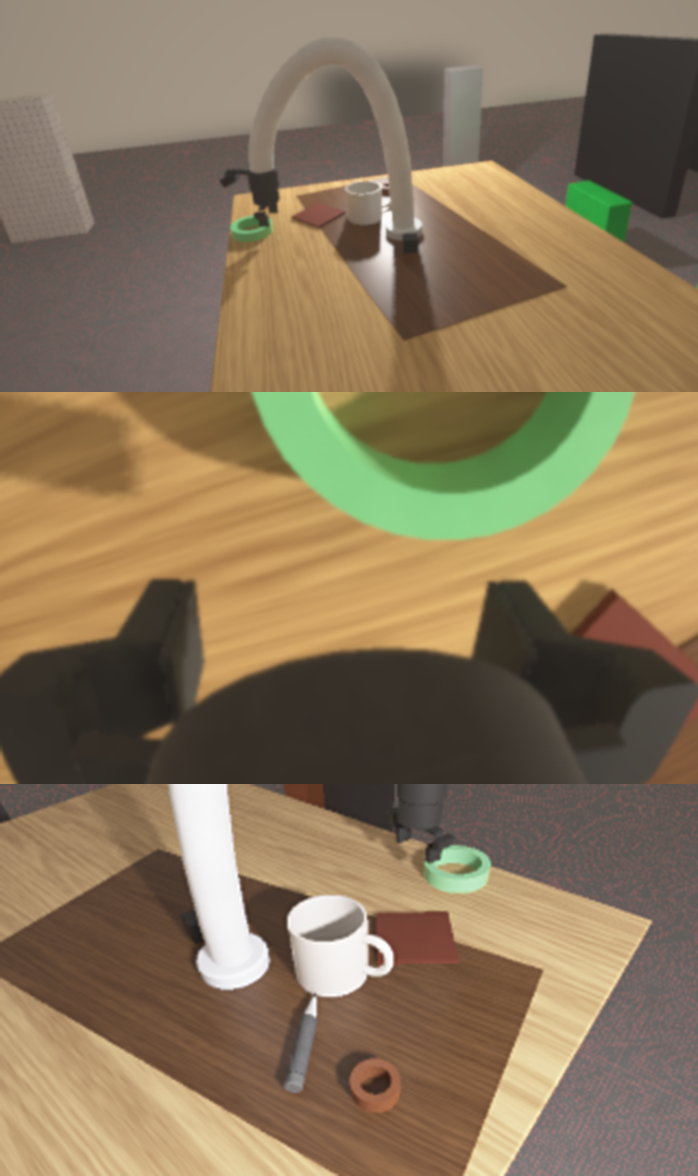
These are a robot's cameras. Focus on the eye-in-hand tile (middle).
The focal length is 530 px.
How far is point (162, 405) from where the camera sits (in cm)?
13.8

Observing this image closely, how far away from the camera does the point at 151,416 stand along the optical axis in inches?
5.49

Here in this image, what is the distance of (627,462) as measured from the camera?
0.521ft

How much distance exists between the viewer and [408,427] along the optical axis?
0.485 feet

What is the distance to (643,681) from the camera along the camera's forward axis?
0.08 m

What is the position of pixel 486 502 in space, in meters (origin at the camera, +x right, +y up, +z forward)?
(0.036, 0.022, 0.136)

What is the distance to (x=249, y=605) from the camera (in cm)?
17.6

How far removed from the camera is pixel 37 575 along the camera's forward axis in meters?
0.16

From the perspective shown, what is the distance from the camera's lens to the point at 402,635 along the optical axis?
18.7 centimetres

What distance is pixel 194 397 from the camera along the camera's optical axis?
5.43 inches
